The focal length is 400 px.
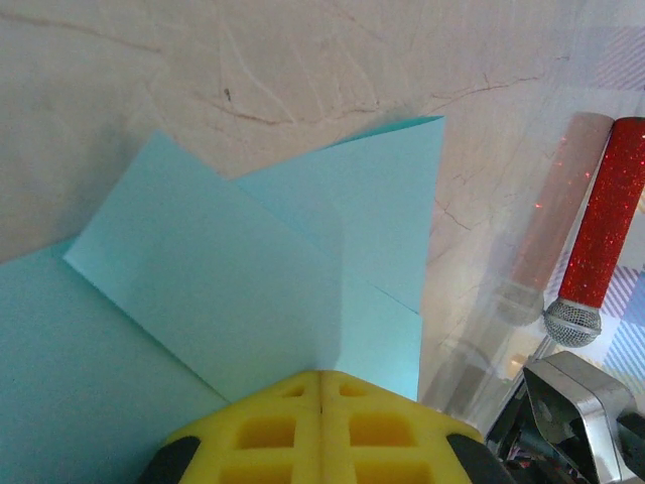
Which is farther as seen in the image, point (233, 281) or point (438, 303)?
point (438, 303)

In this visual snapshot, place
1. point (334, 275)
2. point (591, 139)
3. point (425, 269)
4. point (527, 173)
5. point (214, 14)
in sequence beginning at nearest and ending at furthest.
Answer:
point (214, 14), point (334, 275), point (425, 269), point (527, 173), point (591, 139)

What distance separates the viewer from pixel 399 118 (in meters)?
0.09

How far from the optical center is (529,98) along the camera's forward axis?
0.518 feet

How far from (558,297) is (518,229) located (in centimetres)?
25.6

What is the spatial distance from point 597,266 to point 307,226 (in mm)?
420

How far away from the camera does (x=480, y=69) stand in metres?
0.11

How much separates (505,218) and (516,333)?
17.2 cm

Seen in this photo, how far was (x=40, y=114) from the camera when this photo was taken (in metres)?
0.04

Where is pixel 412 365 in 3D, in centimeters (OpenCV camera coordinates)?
(3.5, 4.4, 14.3)

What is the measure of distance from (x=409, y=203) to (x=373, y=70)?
0.129 feet

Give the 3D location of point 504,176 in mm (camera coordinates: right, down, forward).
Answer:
(78, -28, 164)

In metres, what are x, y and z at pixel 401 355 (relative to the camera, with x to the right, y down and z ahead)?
(0.028, 0.037, 0.132)

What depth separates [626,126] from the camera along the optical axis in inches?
14.81

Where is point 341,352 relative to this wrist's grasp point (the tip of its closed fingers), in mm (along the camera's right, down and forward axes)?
(5, -7, 8)

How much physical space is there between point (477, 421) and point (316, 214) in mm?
297

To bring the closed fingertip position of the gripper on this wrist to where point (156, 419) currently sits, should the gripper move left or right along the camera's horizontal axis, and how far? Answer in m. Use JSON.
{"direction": "left", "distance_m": 0.026}

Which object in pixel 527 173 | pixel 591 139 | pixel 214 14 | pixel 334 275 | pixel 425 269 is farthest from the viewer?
pixel 591 139

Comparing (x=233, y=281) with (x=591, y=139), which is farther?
(x=591, y=139)

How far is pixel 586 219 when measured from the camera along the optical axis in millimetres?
398

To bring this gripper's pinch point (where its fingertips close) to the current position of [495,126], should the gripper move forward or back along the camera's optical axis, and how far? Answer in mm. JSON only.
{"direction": "forward", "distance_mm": 45}

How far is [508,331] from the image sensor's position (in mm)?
285

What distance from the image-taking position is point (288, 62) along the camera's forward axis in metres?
0.06

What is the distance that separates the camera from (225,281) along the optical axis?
65 mm

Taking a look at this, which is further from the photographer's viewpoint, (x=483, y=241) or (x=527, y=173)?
(x=527, y=173)

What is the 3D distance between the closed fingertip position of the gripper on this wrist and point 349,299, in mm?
23

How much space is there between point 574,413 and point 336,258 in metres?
0.15
